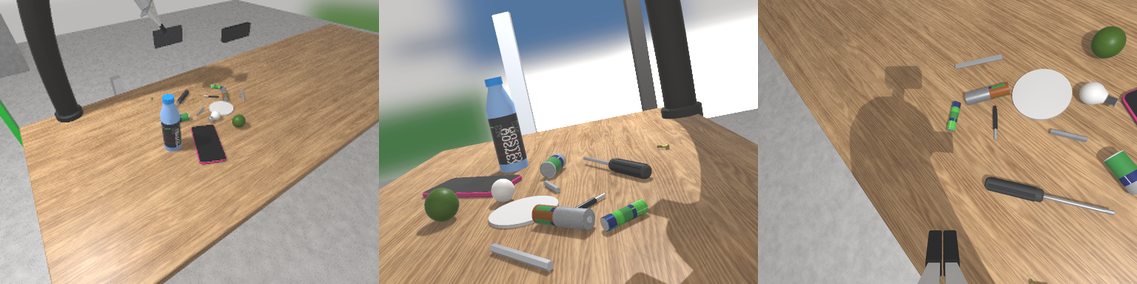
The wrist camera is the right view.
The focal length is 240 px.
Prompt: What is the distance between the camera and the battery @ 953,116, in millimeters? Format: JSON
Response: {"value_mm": 398}

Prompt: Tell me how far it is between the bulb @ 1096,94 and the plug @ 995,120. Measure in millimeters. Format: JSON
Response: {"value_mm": 140}

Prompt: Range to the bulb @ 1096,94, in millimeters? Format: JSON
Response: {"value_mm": 326}

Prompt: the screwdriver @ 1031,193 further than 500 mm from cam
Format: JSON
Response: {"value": false}

